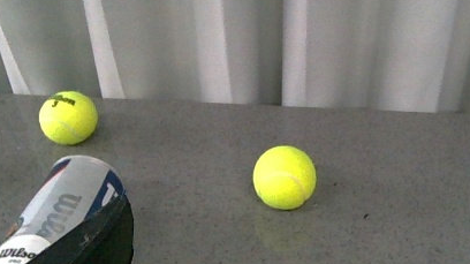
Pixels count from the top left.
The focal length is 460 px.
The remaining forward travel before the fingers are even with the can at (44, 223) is 16.8 centimetres.
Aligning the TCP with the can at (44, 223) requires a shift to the left.
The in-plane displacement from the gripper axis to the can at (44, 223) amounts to 17.9 centimetres left and 16.8 centimetres down.
